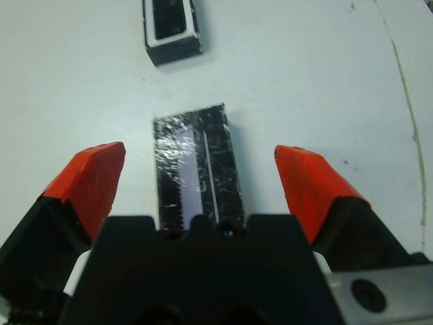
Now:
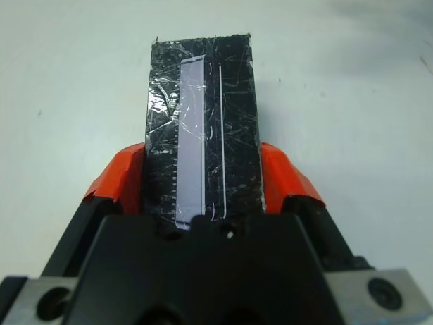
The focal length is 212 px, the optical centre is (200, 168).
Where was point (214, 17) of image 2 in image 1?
out of view
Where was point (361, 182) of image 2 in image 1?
[277, 15]
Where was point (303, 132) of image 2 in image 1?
[244, 0]
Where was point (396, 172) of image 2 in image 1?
[298, 3]
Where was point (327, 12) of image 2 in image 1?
out of view
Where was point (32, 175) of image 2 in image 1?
[89, 75]
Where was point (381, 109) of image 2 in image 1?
out of view
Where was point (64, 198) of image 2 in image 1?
[112, 78]
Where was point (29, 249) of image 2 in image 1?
[102, 104]
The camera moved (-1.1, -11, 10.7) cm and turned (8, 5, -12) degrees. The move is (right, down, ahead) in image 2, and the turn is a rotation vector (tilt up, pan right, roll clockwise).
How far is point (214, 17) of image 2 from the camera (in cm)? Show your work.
Same point in image 1: out of view, so can't triangulate
Estimated depth ≈ 21.5 cm
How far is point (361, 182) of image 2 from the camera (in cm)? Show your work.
Same point in image 1: (277, 15)
Lens distortion: small
With the camera's turn undone = (277, 15) rotated by (-8, -5, 12) degrees = (275, 75)
Parallax in y = 75 − 182 = -107 px
Pixels from centre = 75 − 168 = -93 px
Depth = (focal length × move down − pixels from centre × move ahead) ÷ parallax = (212 × (-11) − (-93) × 10.7) ÷ (-107) = (-2332 − (-995.1)) ÷ (-107) = -1336.9 ÷ (-107) = 12.5 cm
